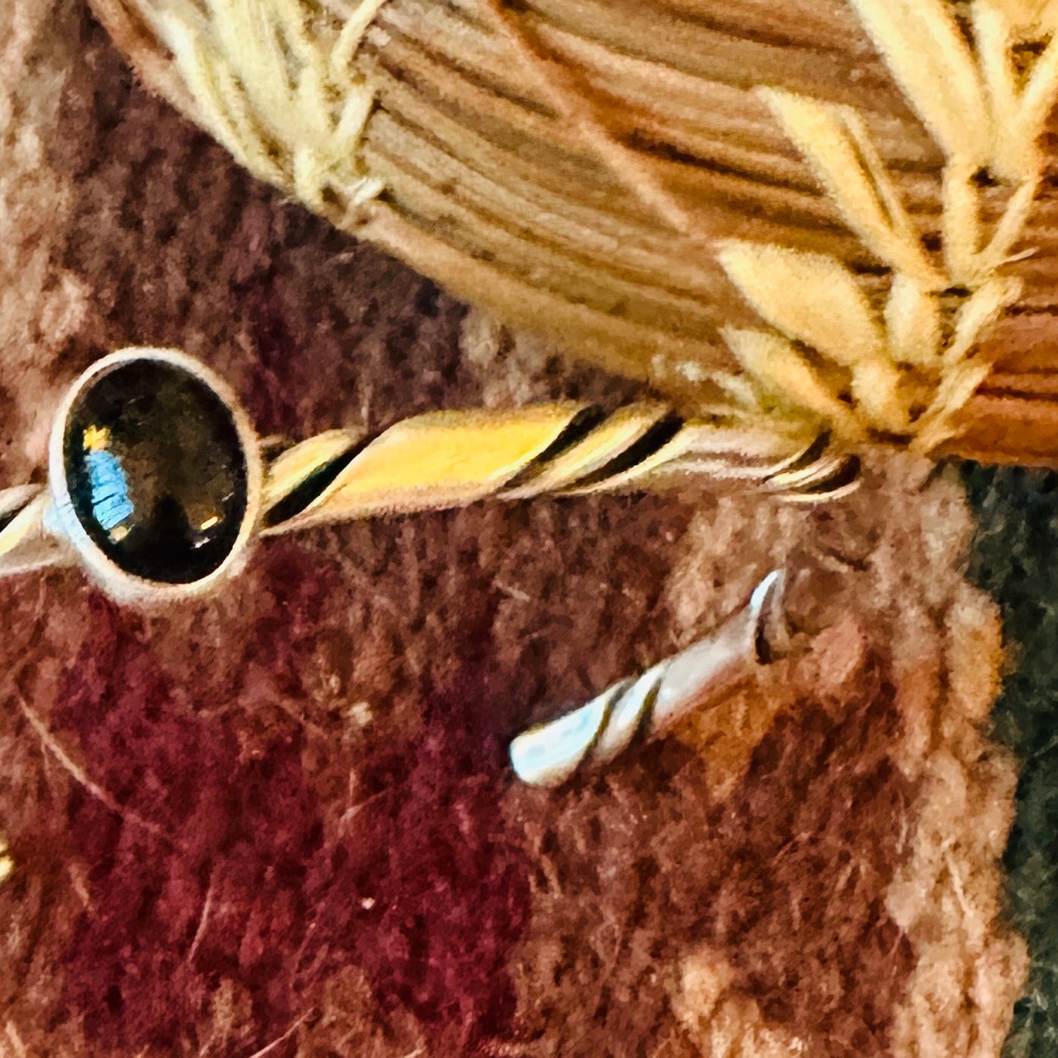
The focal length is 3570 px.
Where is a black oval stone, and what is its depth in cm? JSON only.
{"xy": [156, 469], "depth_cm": 16.8}
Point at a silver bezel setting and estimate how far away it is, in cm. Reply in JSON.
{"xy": [84, 534], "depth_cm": 16.7}
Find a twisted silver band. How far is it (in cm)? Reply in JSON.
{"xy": [60, 534], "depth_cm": 16.9}
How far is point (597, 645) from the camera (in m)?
0.245
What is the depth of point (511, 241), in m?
0.185
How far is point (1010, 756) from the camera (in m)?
0.240
